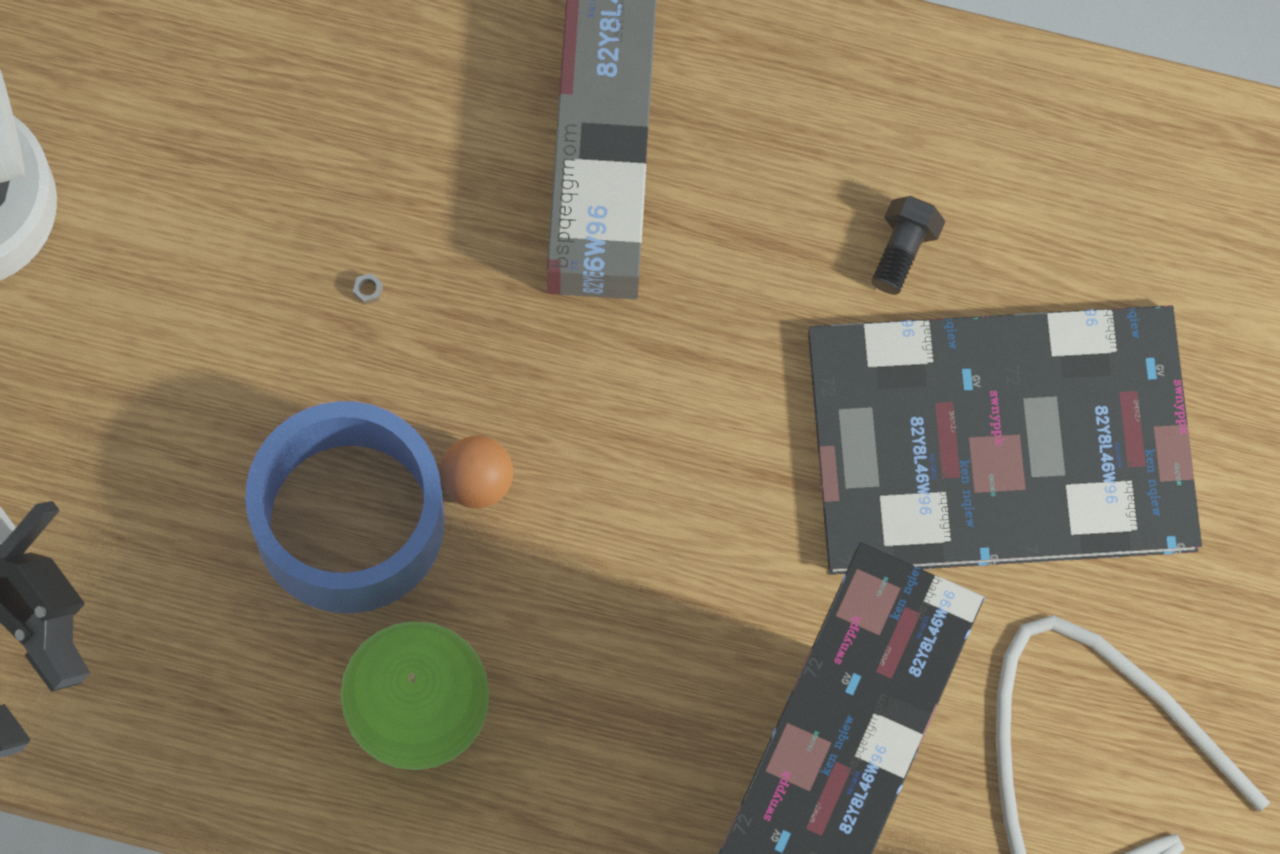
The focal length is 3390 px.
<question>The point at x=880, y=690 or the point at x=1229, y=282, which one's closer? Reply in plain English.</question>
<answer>The point at x=880, y=690 is in front.</answer>
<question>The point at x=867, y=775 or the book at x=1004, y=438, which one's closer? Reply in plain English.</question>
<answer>The point at x=867, y=775 is in front.</answer>
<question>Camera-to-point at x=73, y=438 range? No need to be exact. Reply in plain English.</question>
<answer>It's 164 cm away.</answer>
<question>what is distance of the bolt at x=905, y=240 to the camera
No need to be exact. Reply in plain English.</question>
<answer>166 cm, roughly.</answer>
